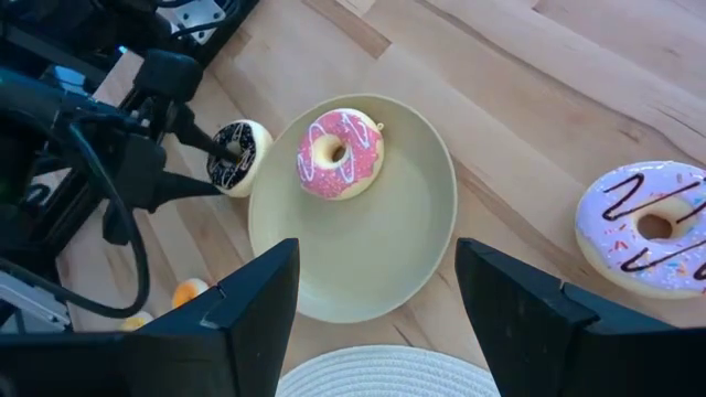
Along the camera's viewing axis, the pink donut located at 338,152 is 33 cm out.
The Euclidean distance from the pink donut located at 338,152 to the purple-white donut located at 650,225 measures 23 cm.
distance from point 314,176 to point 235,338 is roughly 26 cm
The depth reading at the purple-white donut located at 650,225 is 22 cm.
